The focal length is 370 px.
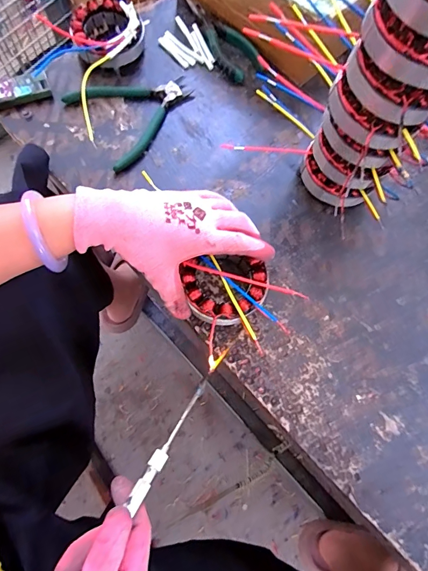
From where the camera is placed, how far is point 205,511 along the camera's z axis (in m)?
0.807

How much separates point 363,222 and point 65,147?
35.4 centimetres

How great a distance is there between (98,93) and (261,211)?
0.244 metres

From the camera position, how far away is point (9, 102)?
436 millimetres

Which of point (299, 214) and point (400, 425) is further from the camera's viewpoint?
point (299, 214)

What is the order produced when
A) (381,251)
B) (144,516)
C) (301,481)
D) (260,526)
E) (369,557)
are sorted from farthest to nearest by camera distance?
(260,526), (301,481), (369,557), (381,251), (144,516)

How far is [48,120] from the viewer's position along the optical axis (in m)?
0.436

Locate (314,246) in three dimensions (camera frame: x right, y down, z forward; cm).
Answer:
(11.0, -4.3, 41.4)

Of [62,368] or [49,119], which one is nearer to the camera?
[62,368]

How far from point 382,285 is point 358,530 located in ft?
1.586

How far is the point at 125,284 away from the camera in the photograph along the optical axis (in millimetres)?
701

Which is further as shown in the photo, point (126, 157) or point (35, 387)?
point (126, 157)

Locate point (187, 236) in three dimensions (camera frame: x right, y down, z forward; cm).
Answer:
(-2.2, -4.1, 31.5)

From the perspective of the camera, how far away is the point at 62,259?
327 mm

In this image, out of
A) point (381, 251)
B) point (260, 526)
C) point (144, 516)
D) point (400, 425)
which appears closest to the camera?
point (144, 516)

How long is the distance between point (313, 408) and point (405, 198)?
0.879 ft

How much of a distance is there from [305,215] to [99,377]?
0.671m

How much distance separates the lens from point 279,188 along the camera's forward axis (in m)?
0.438

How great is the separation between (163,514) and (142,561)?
0.608 m

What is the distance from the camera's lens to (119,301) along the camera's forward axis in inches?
28.33

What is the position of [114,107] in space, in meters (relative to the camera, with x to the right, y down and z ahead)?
(-0.121, -0.216, 0.449)

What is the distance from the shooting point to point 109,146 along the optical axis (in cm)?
43.3

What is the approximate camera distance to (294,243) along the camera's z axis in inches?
16.33
